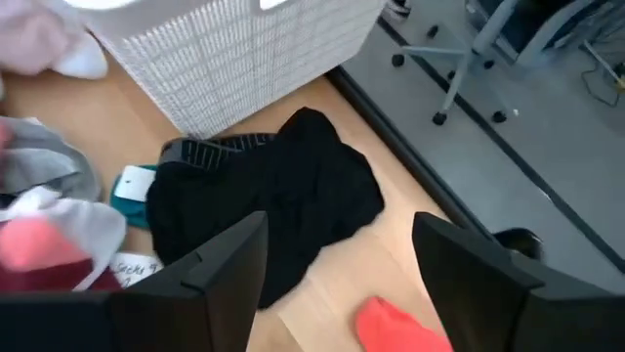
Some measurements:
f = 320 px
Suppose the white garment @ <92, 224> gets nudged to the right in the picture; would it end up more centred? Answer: Yes
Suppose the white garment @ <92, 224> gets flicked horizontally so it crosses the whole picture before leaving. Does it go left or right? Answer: Right
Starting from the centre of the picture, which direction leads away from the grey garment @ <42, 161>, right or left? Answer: Right
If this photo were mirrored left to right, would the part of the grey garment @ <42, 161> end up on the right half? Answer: Yes
